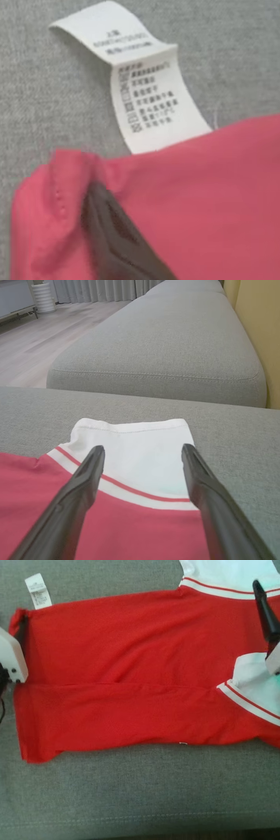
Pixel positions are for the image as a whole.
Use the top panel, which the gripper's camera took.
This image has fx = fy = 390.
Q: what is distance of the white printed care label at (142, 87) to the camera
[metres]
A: It's 0.125m away.
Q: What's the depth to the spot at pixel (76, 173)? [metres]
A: It's about 0.102m away.
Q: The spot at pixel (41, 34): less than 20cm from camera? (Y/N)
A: Y
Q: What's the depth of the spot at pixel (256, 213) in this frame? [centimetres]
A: It's about 11.7cm away.
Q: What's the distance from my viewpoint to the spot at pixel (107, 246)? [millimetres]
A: Roughly 85mm.
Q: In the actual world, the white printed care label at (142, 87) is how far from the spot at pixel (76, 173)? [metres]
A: About 0.038m, straight-line.
